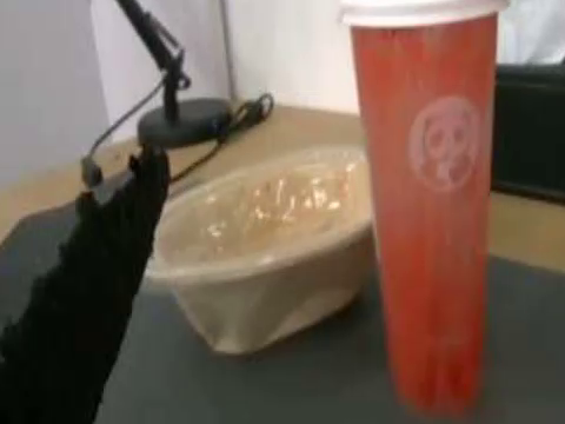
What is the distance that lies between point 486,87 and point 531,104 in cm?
28.0

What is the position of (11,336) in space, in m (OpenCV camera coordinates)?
(-0.035, 0.012, 0.081)

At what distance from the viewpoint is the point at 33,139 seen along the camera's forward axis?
4.074 ft

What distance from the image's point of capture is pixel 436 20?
0.832 ft

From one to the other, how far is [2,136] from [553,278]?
1095 millimetres

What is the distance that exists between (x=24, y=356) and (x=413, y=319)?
0.251m

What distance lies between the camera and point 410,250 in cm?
29.4

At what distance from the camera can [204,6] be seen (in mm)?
1036

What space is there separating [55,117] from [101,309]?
4.124 ft

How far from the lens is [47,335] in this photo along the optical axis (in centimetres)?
8.7

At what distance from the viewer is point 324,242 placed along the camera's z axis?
1.174ft

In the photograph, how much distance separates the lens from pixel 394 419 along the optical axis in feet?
1.095

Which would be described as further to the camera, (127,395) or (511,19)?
(511,19)

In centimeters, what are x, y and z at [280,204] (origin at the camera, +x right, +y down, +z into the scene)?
(0.0, -0.5, 46.9)

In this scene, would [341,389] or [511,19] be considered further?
[511,19]

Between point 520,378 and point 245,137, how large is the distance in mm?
571

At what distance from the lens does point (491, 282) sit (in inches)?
16.93

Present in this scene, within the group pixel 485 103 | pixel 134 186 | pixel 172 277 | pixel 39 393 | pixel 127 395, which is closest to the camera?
pixel 39 393

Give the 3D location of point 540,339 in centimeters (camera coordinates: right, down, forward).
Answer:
(17.1, 6.4, 36.2)

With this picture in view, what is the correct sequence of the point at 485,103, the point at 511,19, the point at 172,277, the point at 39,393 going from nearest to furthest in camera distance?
the point at 39,393
the point at 485,103
the point at 172,277
the point at 511,19

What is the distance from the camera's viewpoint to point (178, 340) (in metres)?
0.446

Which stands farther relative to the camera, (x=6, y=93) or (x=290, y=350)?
(x=6, y=93)

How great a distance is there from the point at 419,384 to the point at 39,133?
1.109 metres
